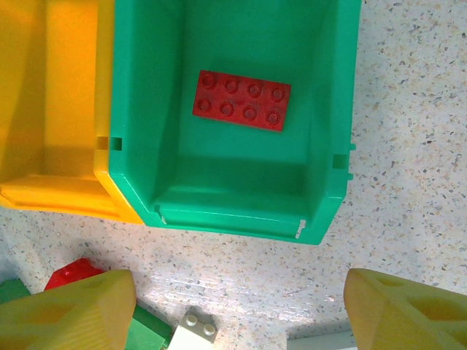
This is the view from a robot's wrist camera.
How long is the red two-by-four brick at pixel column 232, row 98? 6.3 cm
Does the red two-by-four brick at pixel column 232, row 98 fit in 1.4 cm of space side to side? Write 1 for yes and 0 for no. 0
